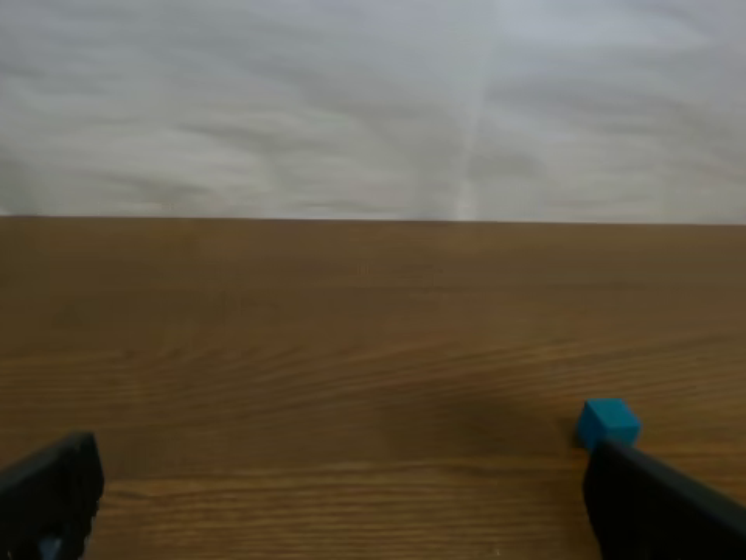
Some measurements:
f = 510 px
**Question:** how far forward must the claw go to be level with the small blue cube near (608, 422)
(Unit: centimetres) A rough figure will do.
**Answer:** About 19 cm.

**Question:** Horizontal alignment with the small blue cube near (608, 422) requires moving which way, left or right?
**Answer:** I'm going with right.

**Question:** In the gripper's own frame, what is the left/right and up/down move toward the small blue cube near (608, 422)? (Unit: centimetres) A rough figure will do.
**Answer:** You'd move 16 cm to the right and 15 cm down.

